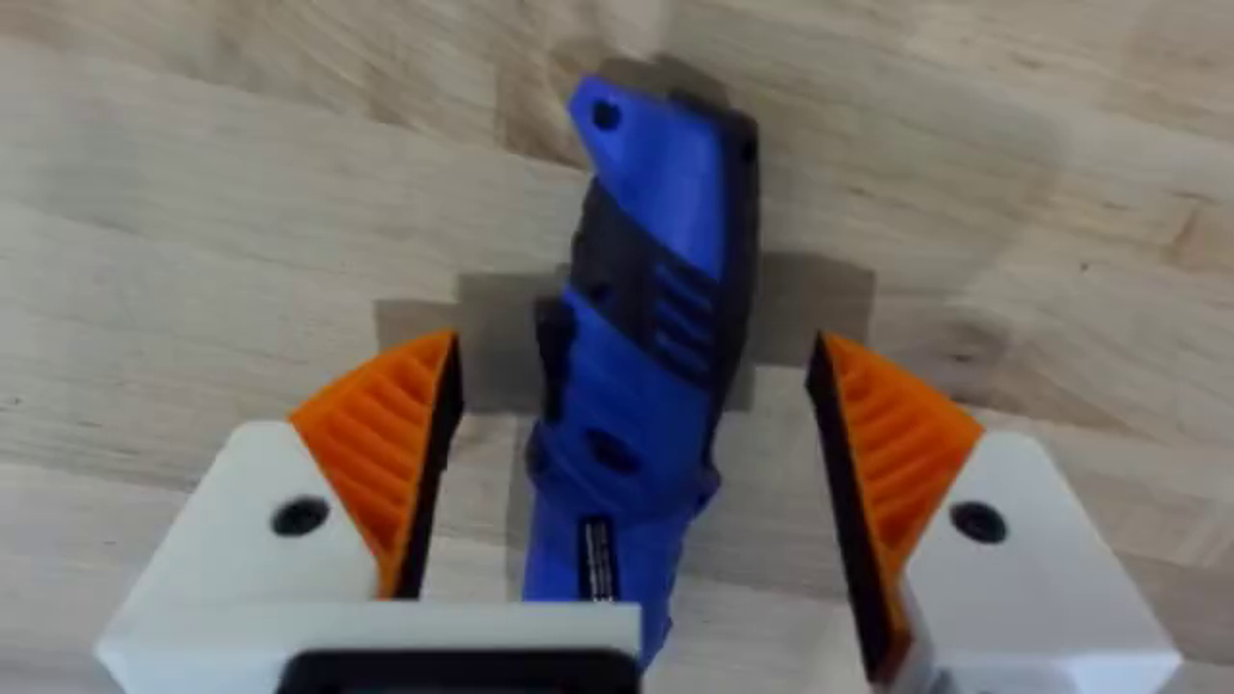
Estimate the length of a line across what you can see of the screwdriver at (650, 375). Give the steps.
True span: about 5.5 cm
Endpoints: (542, 358), (729, 388)
Apparent span = sqrt((729 - 542)^2 + (388 - 358)^2) = 189 px
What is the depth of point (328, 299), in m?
0.215
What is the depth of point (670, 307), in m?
0.184
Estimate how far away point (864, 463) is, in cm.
13.6
